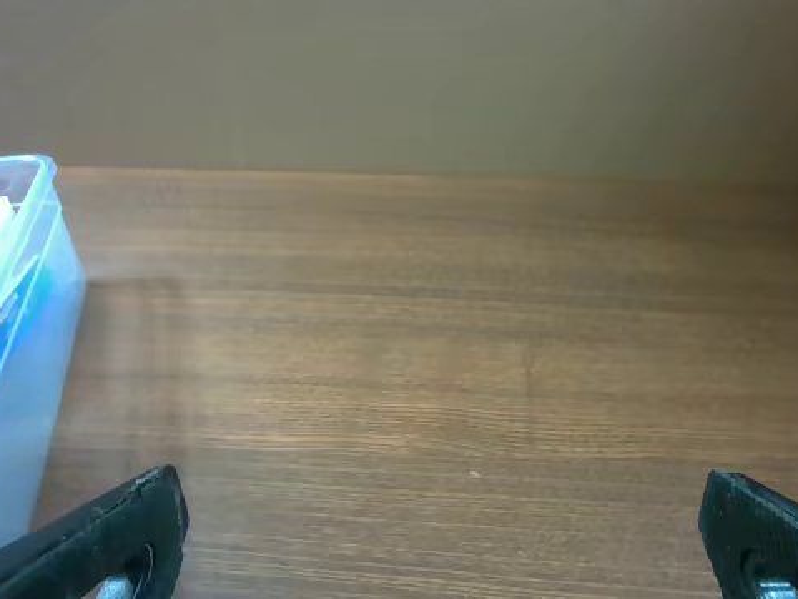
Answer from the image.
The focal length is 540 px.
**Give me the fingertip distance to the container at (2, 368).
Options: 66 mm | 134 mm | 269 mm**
269 mm

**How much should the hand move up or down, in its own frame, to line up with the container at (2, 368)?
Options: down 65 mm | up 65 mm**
down 65 mm

